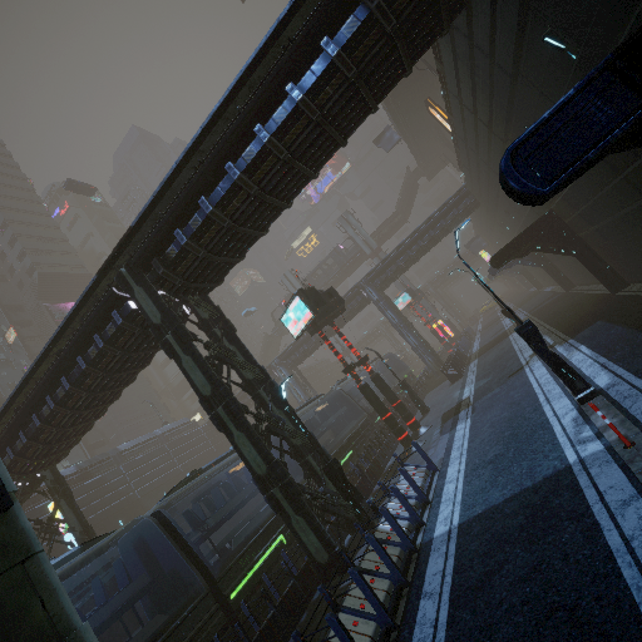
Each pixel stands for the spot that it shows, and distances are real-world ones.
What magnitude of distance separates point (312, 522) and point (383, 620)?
14.4 ft

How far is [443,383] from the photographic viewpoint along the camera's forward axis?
33527 mm

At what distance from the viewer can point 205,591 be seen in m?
10.7

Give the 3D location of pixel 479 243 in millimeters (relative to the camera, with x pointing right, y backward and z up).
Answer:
(22679, -60004, 11083)

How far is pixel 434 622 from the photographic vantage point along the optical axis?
6.92 meters

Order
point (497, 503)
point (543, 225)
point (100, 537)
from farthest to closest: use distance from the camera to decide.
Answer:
point (543, 225) > point (100, 537) > point (497, 503)

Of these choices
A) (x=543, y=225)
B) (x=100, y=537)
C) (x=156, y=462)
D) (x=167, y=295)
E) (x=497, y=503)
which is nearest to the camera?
(x=497, y=503)

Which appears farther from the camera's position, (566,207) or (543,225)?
(543,225)

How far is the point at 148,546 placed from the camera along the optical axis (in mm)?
11384

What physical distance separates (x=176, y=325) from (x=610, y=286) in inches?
772

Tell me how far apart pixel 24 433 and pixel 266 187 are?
48.6ft

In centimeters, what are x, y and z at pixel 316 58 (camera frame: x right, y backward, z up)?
(-16, -1079, 696)

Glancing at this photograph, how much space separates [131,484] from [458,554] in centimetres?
3705

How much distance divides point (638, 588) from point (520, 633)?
5.20ft

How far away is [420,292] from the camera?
177ft

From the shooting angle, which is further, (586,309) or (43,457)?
(586,309)

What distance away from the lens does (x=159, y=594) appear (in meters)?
11.4

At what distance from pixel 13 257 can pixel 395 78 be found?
6731cm

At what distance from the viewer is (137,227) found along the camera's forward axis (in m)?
12.6

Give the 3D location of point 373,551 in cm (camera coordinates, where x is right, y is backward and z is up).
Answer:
(120, -957, -549)

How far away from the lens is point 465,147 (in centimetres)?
2514

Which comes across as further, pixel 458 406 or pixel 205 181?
pixel 458 406

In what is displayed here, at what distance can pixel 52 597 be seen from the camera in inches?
195
